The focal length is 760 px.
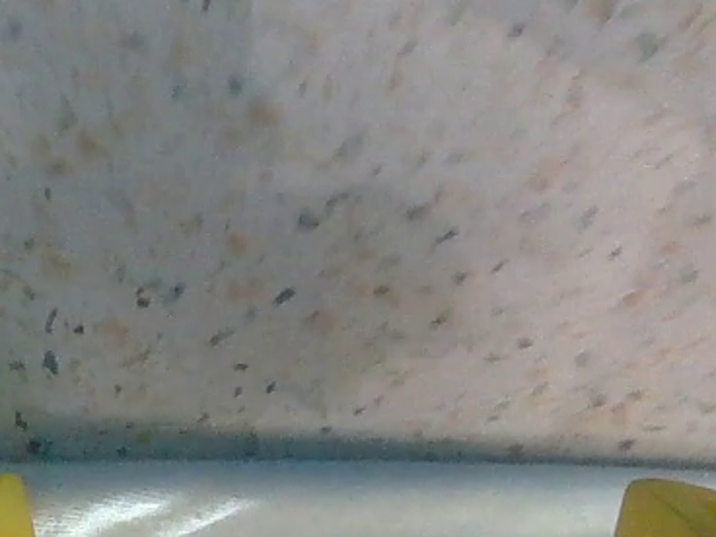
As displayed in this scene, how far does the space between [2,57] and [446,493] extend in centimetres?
9.2

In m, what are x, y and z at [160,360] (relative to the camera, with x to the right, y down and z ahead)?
(-0.028, 0.013, 0.106)

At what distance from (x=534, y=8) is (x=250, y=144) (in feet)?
0.144

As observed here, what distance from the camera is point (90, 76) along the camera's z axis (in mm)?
92

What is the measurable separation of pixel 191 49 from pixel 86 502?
2.61 inches

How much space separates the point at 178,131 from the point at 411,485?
2.63 inches

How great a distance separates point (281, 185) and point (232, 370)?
0.028 m

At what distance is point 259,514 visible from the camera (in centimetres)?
11.7

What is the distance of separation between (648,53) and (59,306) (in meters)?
0.091

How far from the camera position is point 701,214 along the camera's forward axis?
12.3 centimetres

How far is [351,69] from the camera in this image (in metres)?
0.101

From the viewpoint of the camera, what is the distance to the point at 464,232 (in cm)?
11.3

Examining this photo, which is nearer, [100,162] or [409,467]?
[100,162]

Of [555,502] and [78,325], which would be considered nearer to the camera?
[78,325]

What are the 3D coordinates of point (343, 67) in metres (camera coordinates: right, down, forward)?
(-0.002, -0.027, 0.100)

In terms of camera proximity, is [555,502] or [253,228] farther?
[555,502]

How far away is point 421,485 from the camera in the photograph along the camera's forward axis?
0.407 ft

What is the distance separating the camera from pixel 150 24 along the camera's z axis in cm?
9.2

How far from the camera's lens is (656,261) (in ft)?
0.405

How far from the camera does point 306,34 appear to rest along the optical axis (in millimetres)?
98

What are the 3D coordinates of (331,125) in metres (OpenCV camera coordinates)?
(-0.004, -0.019, 0.102)
